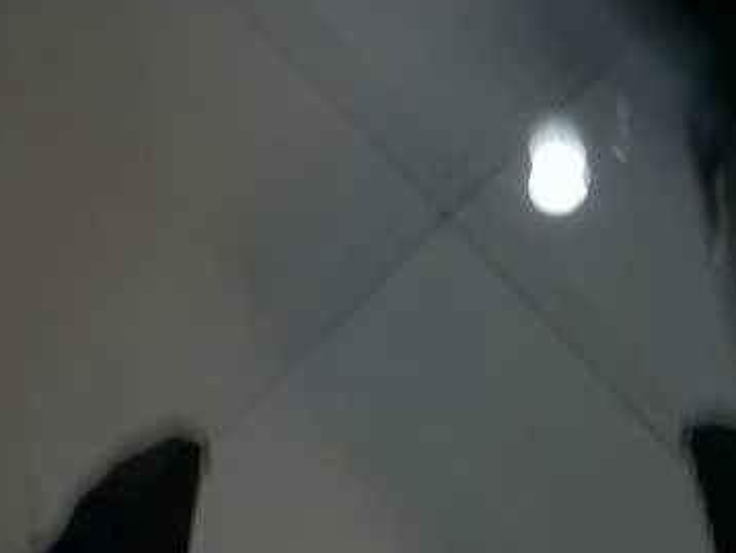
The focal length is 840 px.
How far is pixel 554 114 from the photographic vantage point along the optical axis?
625mm

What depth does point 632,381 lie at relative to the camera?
674 millimetres

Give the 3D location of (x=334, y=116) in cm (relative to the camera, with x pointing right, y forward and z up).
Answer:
(-2.7, 66.1, 12.5)

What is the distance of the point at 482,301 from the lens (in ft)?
2.236

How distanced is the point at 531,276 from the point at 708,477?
0.572m

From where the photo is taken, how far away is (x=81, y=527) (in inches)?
3.21

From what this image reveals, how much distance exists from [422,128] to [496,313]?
6.32 inches

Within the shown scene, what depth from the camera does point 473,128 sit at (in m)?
0.639

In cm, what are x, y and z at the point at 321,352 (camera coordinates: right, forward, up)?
(-4.0, 73.0, -6.7)

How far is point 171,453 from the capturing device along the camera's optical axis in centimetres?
10.0

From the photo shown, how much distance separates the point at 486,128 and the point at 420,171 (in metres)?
0.060

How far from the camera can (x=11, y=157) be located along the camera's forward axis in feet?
2.593

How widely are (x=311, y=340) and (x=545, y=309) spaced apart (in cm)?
20.2

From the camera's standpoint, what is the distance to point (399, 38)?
0.628 m

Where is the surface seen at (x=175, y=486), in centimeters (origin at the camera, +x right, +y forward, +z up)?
(-2.3, 9.7, -2.5)

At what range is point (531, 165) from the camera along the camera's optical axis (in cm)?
64.0

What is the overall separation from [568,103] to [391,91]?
0.432ft
